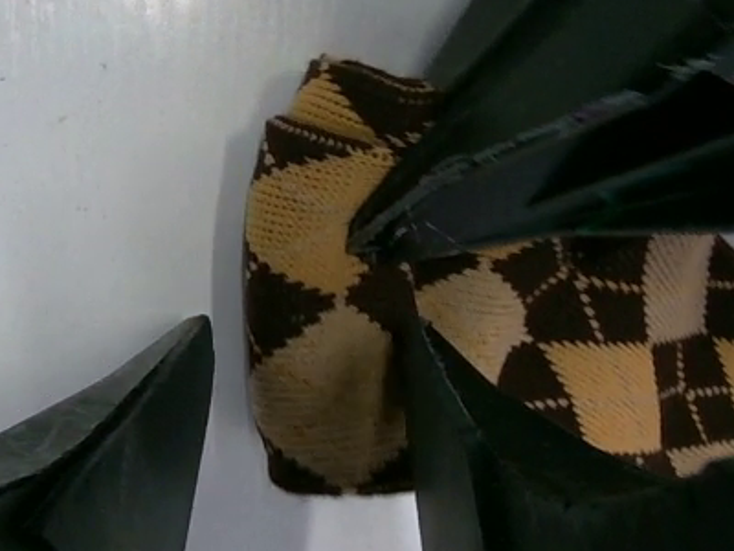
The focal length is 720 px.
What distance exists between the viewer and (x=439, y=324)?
0.167m

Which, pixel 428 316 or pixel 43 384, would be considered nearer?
pixel 43 384

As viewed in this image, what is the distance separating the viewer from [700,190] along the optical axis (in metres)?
0.138

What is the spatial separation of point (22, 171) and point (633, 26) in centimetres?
11.0

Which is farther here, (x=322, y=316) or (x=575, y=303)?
(x=575, y=303)

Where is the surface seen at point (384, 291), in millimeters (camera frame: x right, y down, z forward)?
(3, 3, 150)

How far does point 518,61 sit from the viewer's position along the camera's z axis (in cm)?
11.7

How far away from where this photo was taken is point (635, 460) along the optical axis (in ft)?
0.675

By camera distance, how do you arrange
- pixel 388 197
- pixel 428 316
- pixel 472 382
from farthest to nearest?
1. pixel 428 316
2. pixel 388 197
3. pixel 472 382

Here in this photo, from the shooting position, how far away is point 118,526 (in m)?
0.087

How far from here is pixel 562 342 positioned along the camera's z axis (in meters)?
0.185

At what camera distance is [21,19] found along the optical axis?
0.129 metres

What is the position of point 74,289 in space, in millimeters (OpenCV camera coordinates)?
(-59, 3, 144)

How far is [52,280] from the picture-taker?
0.141 meters

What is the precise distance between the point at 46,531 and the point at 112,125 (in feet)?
0.309

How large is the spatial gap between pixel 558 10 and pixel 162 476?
0.095 m

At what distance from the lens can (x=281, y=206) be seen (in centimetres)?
14.2

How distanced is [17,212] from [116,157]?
0.071 ft

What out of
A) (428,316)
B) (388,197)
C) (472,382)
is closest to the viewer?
(472,382)

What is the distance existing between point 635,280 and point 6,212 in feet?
0.498

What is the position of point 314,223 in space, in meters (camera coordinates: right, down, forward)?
(-0.010, -0.010, 0.143)

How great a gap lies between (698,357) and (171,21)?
17.7 cm
